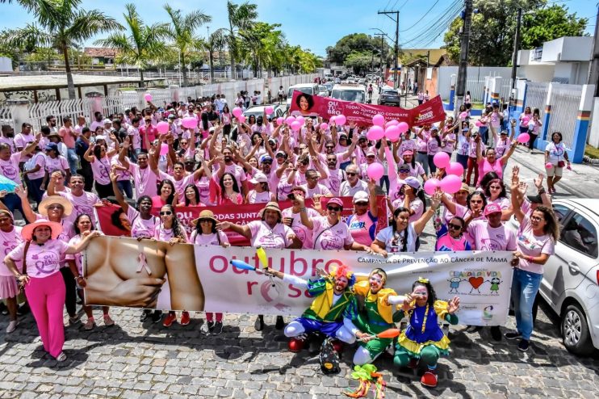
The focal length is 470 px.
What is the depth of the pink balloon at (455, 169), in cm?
680.9
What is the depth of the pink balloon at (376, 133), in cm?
812.5
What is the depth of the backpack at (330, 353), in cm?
489.8
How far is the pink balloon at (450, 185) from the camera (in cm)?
565.6
